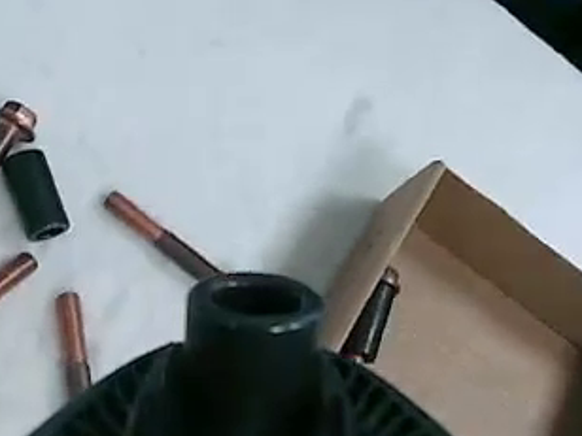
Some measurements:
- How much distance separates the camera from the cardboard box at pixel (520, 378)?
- 40.5 centimeters
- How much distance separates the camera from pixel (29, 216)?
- 33.2 centimeters
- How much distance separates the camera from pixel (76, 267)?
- 34.5 centimeters
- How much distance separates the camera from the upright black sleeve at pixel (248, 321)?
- 11.6 centimeters
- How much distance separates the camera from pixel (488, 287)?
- 41.4 centimeters
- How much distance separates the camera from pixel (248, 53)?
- 40.7 centimeters
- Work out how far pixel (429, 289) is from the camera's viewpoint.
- 40.1 centimeters
